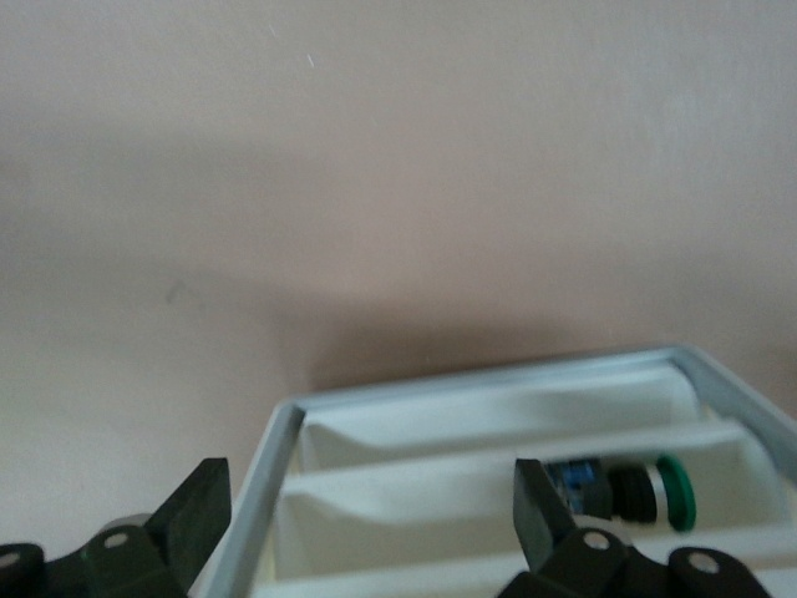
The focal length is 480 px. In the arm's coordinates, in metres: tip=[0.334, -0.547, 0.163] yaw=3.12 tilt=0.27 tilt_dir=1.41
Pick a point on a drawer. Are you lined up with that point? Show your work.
Drawer: at (498, 437)
Where the gripper would land: (395, 309)
Error right in the picture ≈ 0.069 m
Error up in the picture ≈ -0.083 m
Picture right, in the arm's axes = (cos(yaw), sin(yaw)) = (cos(3.12), sin(3.12)) = (-1.000, 0.022)
Picture up, in the arm's axes = (-sin(yaw), cos(yaw)) = (-0.022, -1.000)
Move = error right · picture right + error up · picture up = 0.069 · (-1.000, 0.022) + (-0.083) · (-0.022, -1.000) = (-0.067, 0.085) m
Goal = tip + move = (0.334, -0.547) + (-0.067, 0.085) = (0.267, -0.462) m
Length of the move = √((-0.067)² + 0.085²) = 0.108 m
Lined up (within 0.02 m)? 0.108 ≥ 0.02, so no
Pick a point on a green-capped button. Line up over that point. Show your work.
Green-capped button: at (648, 490)
Where the gripper would land: (395, 309)
Error right in the picture ≈ 0.127 m
Error up in the picture ≈ -0.054 m
Picture right, in the arm's axes = (cos(yaw), sin(yaw)) = (cos(3.12), sin(3.12)) = (-1.000, 0.022)
Picture up, in the arm's axes = (-sin(yaw), cos(yaw)) = (-0.022, -1.000)
Move = error right · picture right + error up · picture up = 0.127 · (-1.000, 0.022) + (-0.054) · (-0.022, -1.000) = (-0.126, 0.057) m
Goal = tip + move = (0.334, -0.547) + (-0.126, 0.057) = (0.208, -0.490) m
Length of the move = √((-0.126)² + 0.057²) = 0.138 m
Lined up already (within 0.02 m)? 0.138 ≥ 0.02, so no
